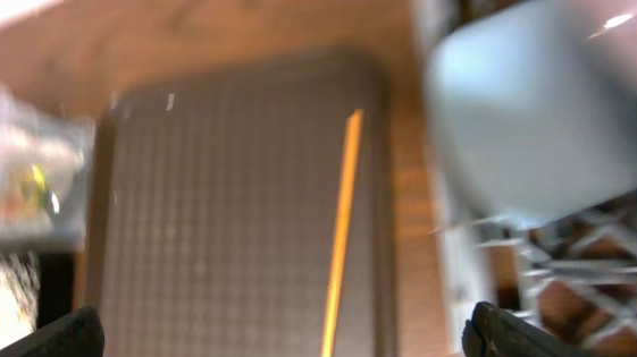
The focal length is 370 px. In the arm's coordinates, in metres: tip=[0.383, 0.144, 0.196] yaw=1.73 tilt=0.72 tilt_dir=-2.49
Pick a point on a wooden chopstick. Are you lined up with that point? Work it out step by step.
Wooden chopstick: pixel (353, 132)
Where the gripper would land, going straight down: (381, 294)
Offset right in the image ~ -0.017 m
Offset up in the image ~ 0.130 m
Image right, in the arm's axes = (cos(yaw), sin(yaw)) = (cos(1.73), sin(1.73)) = (-0.159, 0.987)
Image up, in the arm's axes = (-sin(yaw), cos(yaw)) = (-0.987, -0.159)
Move = offset right * image right + offset up * image up = -0.017 * (-0.159, 0.987) + 0.130 * (-0.987, -0.159) = (-0.126, -0.037) m
Goal = tip + move = (0.383, 0.144) + (-0.126, -0.037) = (0.257, 0.107) m
Distance to move = sqrt((-0.126)**2 + (-0.037)**2) = 0.131 m
Lined up (within 0.02 m)? 0.131 >= 0.02, so no
